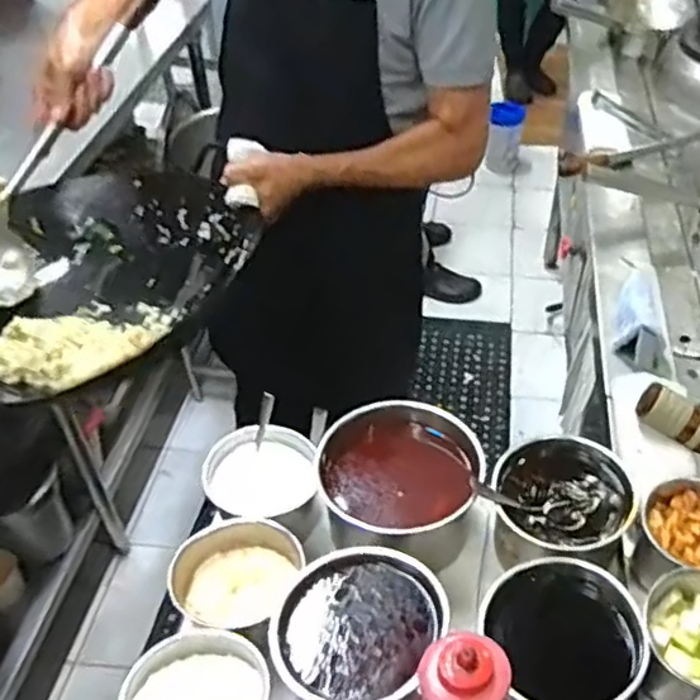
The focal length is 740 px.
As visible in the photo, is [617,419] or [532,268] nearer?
[617,419]

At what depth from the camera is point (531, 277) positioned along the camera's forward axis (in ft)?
8.571

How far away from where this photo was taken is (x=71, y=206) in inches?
44.92

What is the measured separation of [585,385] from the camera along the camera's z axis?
3.749 ft

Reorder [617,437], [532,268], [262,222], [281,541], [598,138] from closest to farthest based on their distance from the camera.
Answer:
[281,541], [617,437], [262,222], [598,138], [532,268]

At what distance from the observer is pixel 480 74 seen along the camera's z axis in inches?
40.44

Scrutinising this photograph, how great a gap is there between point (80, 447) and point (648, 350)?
1.151 meters

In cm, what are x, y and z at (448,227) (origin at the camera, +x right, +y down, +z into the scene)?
(38.6, -45.3, 282.2)

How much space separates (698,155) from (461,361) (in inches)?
38.80

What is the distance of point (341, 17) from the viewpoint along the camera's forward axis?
3.285 ft

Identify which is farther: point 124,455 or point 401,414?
point 124,455

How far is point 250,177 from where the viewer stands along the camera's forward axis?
1.034 metres

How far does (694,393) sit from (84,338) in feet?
2.734

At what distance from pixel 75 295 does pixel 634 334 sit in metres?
0.769

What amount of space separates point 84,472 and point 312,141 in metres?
0.928

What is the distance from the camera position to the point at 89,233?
3.768 ft

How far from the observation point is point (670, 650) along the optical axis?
62.9 cm

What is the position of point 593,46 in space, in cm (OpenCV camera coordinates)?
(68.0, -83.4, 205.9)

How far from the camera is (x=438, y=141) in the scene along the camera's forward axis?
3.525ft

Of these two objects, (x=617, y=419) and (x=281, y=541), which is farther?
(x=617, y=419)

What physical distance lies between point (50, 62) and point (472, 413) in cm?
142.6

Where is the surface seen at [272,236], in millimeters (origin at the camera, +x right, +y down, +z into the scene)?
(-114, -178, 1264)

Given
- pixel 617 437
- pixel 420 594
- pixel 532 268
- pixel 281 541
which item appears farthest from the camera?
pixel 532 268
